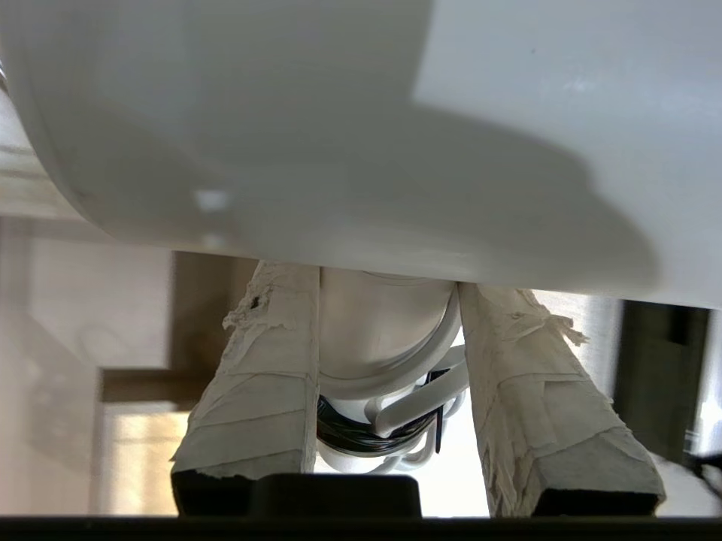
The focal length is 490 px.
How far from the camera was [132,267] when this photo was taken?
79.5 centimetres

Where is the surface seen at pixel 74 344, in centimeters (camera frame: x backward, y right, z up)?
(-76.8, -46.2, -11.9)

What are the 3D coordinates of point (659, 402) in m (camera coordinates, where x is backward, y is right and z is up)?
(-0.362, 0.220, -0.097)

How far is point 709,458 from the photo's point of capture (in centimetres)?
33.3

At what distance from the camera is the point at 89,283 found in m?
0.770

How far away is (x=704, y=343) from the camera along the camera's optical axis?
345 millimetres

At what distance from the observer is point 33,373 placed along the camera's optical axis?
74.6cm

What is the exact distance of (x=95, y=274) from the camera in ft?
2.538

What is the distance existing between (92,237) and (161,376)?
255 millimetres

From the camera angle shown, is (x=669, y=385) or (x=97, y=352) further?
(x=97, y=352)

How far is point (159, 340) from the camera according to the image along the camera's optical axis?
82.1 cm

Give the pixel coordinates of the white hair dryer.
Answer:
(383, 331)

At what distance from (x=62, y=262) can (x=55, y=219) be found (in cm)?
6.8

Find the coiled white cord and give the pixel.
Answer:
[406, 410]

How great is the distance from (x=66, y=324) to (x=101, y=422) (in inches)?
7.29

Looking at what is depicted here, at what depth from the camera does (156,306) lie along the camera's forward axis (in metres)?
0.816

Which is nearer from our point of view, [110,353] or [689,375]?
[689,375]

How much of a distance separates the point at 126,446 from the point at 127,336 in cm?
17.5

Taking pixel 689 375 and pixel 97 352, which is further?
pixel 97 352
